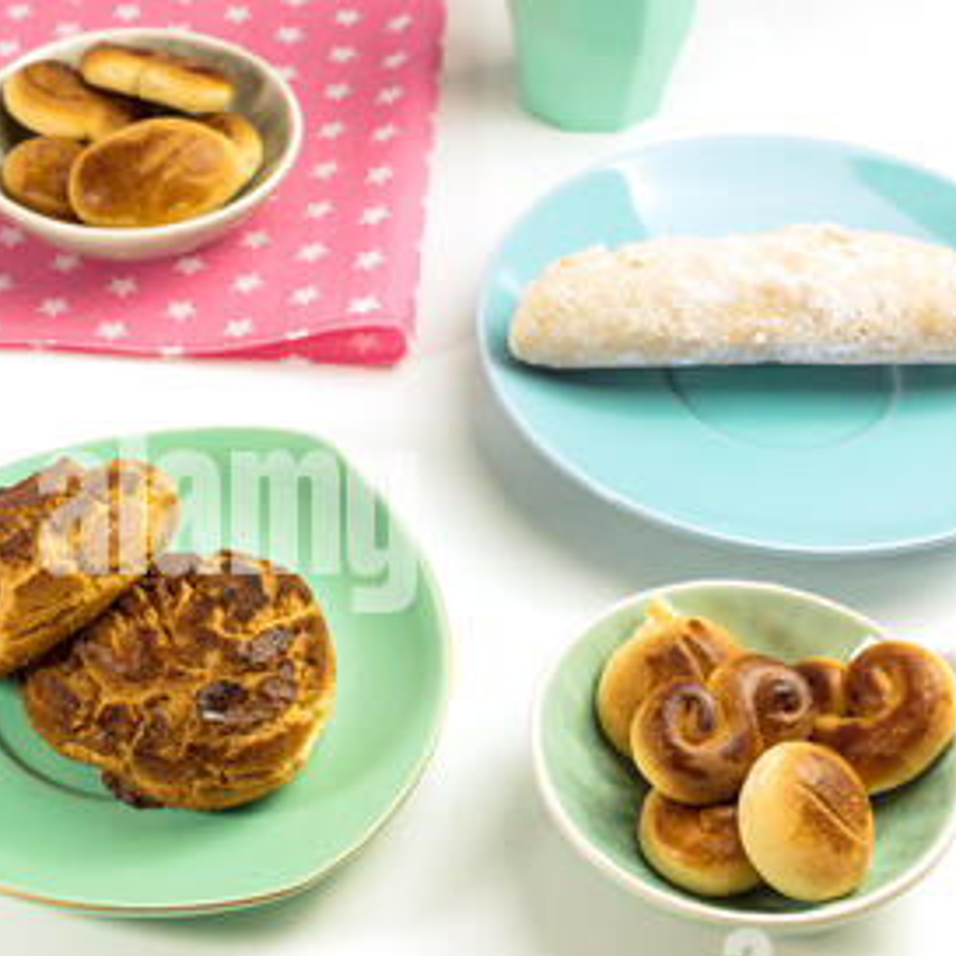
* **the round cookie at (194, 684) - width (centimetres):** 9
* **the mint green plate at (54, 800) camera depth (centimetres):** 69
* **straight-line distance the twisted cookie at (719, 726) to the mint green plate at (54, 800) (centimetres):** 20
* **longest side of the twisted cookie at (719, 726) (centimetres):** 5
